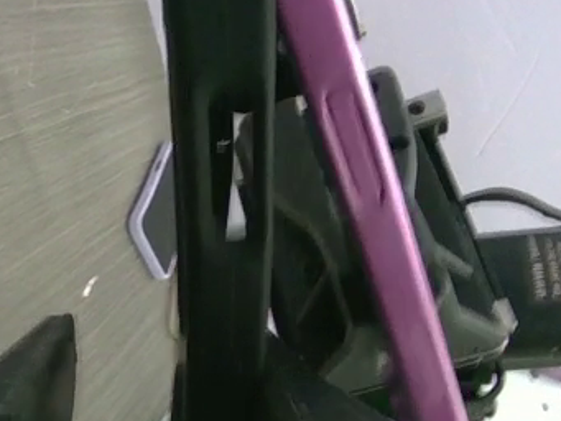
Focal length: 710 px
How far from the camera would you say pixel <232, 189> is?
10.3 centimetres
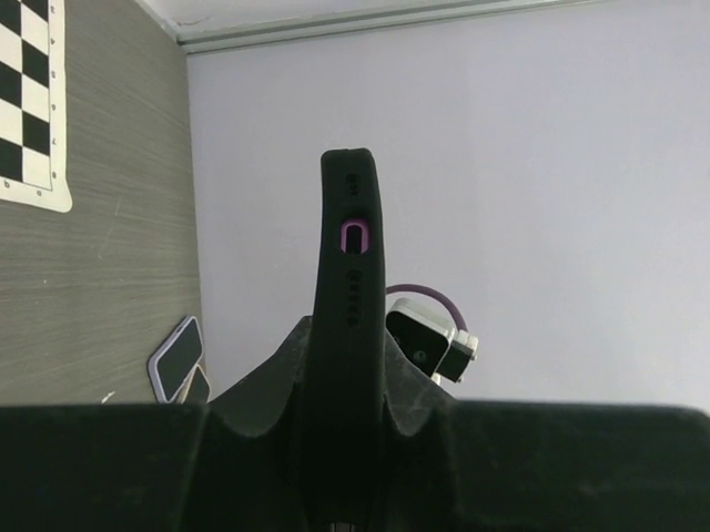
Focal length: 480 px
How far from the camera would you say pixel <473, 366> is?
83.5 centimetres
